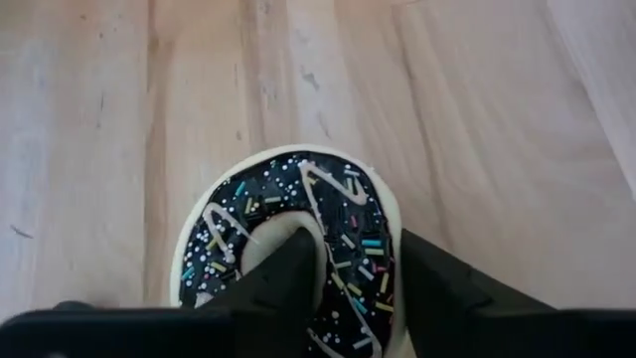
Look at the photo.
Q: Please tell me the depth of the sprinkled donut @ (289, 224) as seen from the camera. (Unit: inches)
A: ~3.9 in.
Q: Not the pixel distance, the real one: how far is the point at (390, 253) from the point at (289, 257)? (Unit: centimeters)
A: ~2.9 cm.
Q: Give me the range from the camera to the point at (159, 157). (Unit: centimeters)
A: ~14.1 cm.
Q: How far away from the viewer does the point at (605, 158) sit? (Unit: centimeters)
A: ~12.5 cm.
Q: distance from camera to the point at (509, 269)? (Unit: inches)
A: ~4.6 in.
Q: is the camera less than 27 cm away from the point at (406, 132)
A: Yes.
